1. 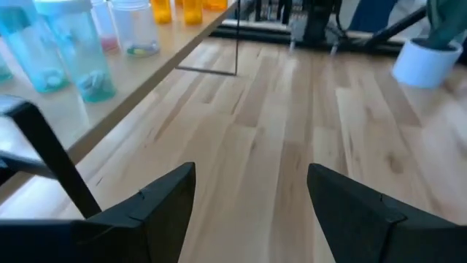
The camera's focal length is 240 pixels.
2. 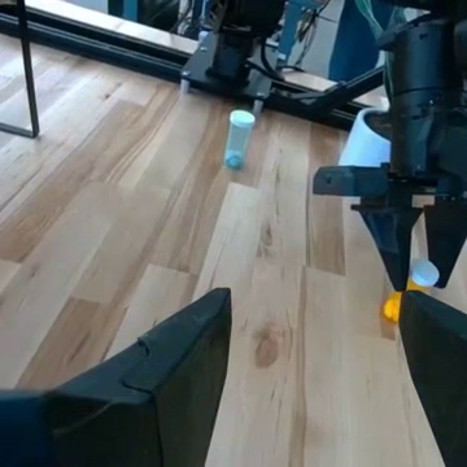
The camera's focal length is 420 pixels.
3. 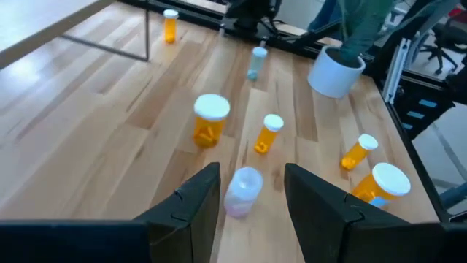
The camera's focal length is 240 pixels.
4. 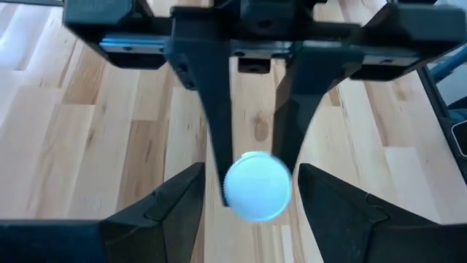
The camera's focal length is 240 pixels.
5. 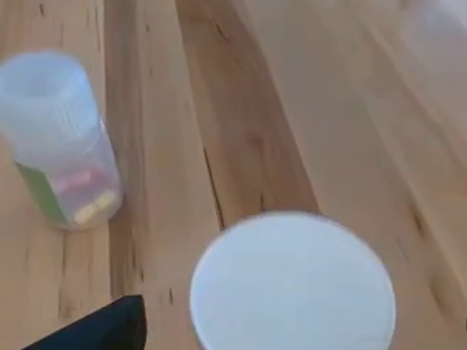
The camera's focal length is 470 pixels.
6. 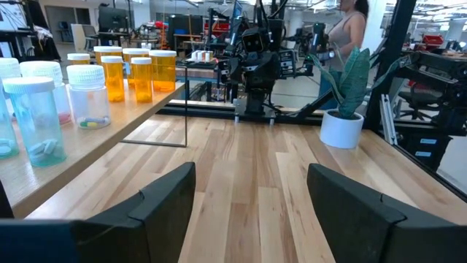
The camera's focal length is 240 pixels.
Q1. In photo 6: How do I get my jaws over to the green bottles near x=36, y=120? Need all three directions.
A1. Along the gripper's own axes, the green bottles near x=36, y=120 are offset from the fingertips by 148 millimetres left, 8 millimetres up and 58 millimetres forward.

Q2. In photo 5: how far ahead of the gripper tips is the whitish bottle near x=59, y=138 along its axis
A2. The approach depth from the fingertips to the whitish bottle near x=59, y=138 is about 57 millimetres.

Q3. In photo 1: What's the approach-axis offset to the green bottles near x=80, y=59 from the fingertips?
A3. Ignoring sideways offset, the green bottles near x=80, y=59 are ahead of the fingertips along the gripper's pointing direction by 52 millimetres.

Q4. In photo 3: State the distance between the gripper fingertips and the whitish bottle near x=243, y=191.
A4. Measured at the fingertips, my distance to the whitish bottle near x=243, y=191 is 144 millimetres.

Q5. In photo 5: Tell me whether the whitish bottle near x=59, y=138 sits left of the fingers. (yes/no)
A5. Yes

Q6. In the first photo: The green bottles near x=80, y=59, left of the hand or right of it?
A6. For alignment with the green bottles near x=80, y=59, the direction of travel is left.

